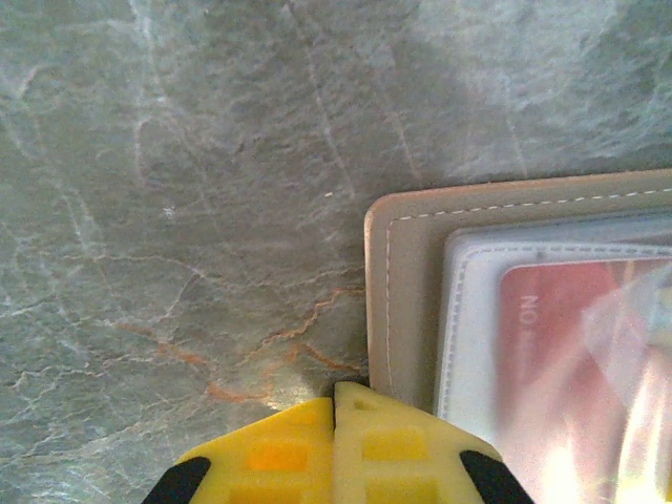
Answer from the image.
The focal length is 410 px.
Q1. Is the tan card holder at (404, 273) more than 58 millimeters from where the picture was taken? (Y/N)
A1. Y

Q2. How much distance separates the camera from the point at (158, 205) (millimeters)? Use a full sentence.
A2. Looking through the camera, the point at (158, 205) is about 69 millimeters away.

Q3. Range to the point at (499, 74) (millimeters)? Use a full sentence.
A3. In this image, the depth of the point at (499, 74) is roughly 62 millimeters.

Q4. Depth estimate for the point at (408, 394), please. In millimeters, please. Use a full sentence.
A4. The image puts the point at (408, 394) at a depth of 89 millimeters.

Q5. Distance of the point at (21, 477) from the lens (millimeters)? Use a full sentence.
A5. The distance between the lens and the point at (21, 477) is 98 millimeters.

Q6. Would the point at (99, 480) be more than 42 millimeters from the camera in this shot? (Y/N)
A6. Y

